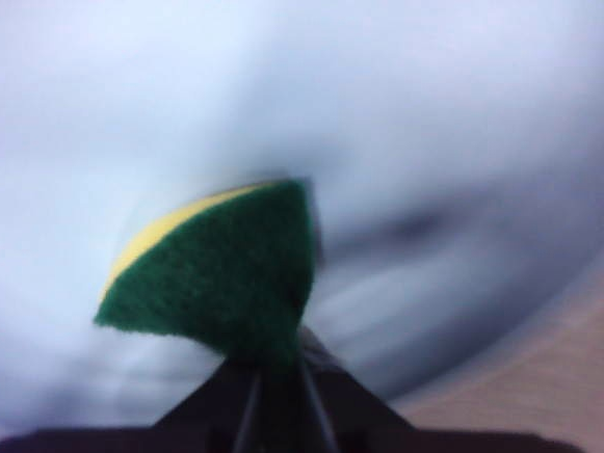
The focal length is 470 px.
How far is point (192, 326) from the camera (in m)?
0.14
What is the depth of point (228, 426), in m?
0.08
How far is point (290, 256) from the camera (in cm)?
14.9
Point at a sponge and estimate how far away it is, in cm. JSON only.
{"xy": [216, 274], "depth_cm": 13.8}
